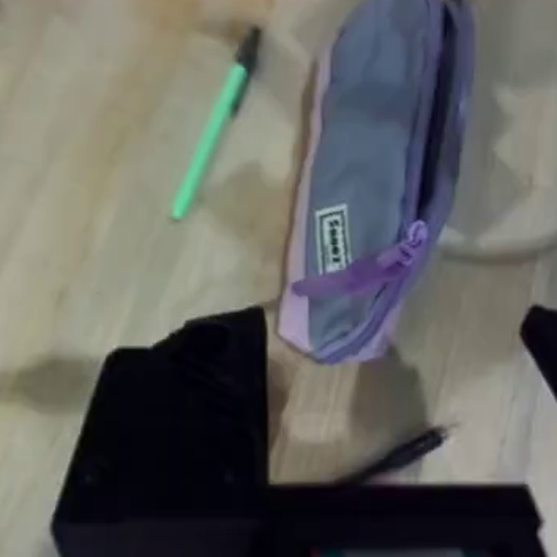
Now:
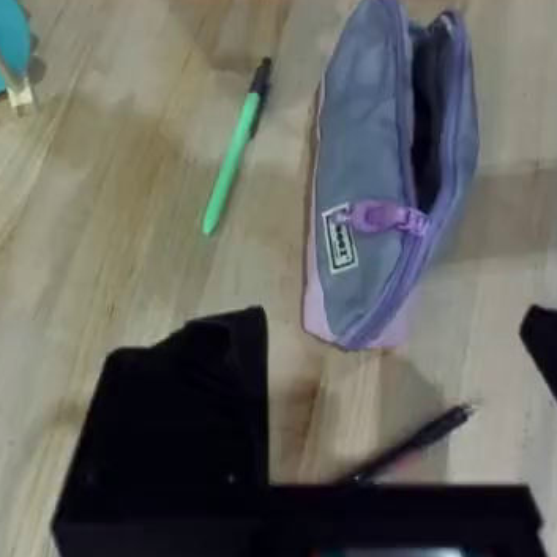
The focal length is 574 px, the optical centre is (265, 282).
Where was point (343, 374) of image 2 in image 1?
[316, 387]
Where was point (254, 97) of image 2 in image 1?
[240, 70]
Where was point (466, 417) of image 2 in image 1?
[440, 441]
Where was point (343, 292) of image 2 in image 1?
[332, 305]
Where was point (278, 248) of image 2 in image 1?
[254, 242]
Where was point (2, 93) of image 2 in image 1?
out of view
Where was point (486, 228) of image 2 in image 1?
[474, 240]
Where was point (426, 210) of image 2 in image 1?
[425, 221]
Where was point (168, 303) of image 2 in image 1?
[126, 292]
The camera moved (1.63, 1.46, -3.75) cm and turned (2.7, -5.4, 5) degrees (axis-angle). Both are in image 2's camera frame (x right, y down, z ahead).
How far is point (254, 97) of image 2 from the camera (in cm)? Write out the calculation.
In image 1: (240, 70)
Lens distortion: small
Without the rotation = (240, 70) rotated by (-2.7, 5.4, -5) degrees = (277, 101)
Parallax in x = 277 − 254 = 23 px
Pixels from centre = 277 − 265 = 12 px
Depth = (focal length × move right − pixels from centre × move ahead) / parallax = (574 × 1.63 − 12 × (-3.75)) / 23 = (935.62 − (-45)) / 23 = 980.62 / 23 = 42.6 cm
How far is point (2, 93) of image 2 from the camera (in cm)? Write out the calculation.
In image 1: out of view, so can't triangulate
Estimated depth ≈ 41.9 cm
